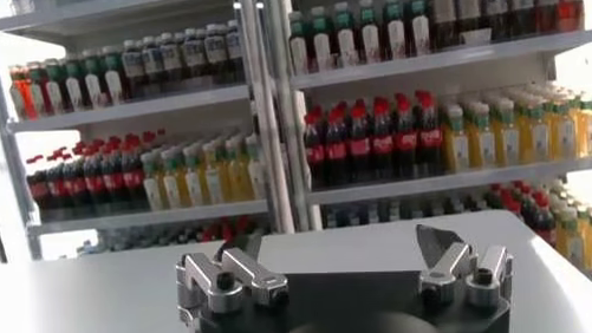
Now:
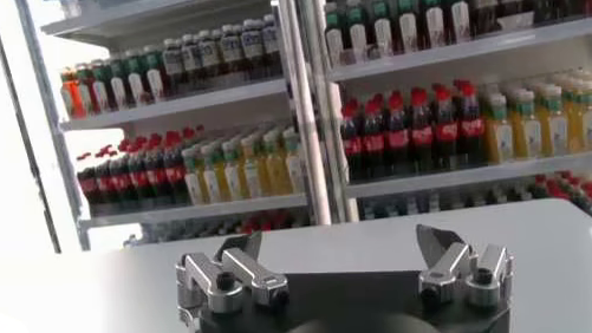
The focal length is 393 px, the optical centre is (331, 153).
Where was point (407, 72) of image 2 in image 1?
[368, 82]
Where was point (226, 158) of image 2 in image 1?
[187, 164]
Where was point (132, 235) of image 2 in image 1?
[87, 241]
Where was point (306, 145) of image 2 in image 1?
[269, 152]
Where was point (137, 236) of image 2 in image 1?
[92, 243]
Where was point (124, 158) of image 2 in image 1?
[79, 162]
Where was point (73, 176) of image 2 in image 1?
[23, 179]
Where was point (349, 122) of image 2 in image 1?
[312, 129]
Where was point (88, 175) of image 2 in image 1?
[38, 178]
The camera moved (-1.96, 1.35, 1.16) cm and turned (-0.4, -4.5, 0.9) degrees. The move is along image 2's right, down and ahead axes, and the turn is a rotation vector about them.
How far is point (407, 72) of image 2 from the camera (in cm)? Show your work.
In image 1: (368, 82)
Lens distortion: small
Without the rotation = (368, 82) rotated by (0.4, 4.5, -0.9) degrees = (398, 78)
Shift in x = 398 - 407 = -9 px, too small to triangulate
Depth ≈ 142.0 cm
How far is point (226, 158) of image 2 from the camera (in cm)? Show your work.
In image 1: (187, 164)
Lens distortion: small
Without the rotation = (187, 164) rotated by (0.4, 4.5, -0.9) degrees = (221, 163)
Shift in x = 221 - 226 = -5 px, too small to triangulate
Depth ≈ 127.7 cm
